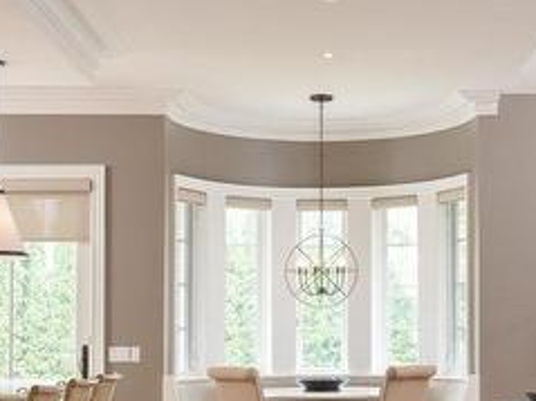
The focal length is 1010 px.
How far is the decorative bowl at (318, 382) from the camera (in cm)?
710.5
